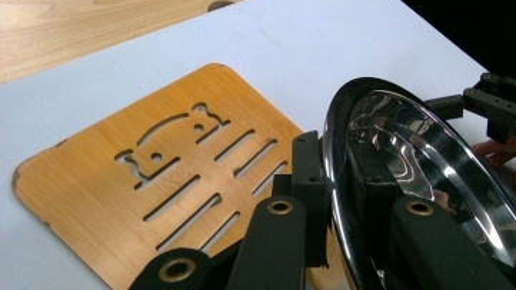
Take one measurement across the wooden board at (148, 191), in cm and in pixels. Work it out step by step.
Actual size ≈ 14.0 cm
Edge pixels: (61, 238), (286, 119)
Size in pixels = √((286 - 61)² + (238 - 119)²) = 255 px
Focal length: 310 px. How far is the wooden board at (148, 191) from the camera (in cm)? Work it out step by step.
Depth = focal length · actual size / size in pixels = 310 · 14.0 / 255 = 17.0 cm
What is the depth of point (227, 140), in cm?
19.3
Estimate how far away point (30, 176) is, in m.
0.140
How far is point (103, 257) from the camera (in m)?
0.135
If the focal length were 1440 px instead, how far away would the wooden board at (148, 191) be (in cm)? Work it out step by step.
Depth = focal length · actual size / size in pixels = 1440 · 14.0 / 255 = 79.1 cm
